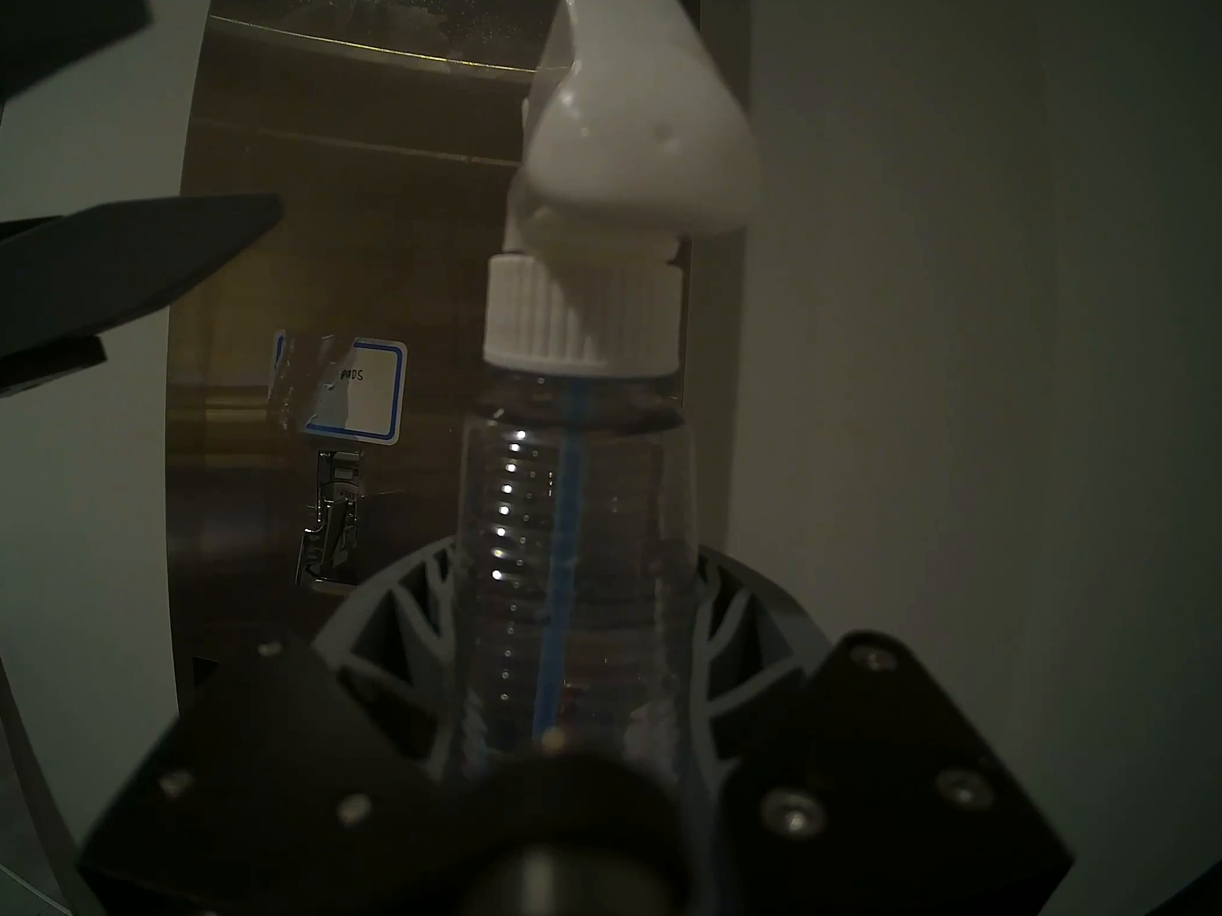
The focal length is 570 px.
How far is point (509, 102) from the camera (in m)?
0.31
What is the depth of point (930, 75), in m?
0.34
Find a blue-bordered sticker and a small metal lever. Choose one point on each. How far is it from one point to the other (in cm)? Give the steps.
Blue-bordered sticker: at (357, 394), depth ≈ 32.6 cm
Small metal lever: at (329, 523), depth ≈ 33.0 cm
Gap across the image ≈ 7.9 cm
Depth gap = 33.0 − 32.6 = 0.4 cm
Total distance = √(gap across the image² + depth gap²) = √(7.9² + 0.4²) = 7.9 cm
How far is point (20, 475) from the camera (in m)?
0.42
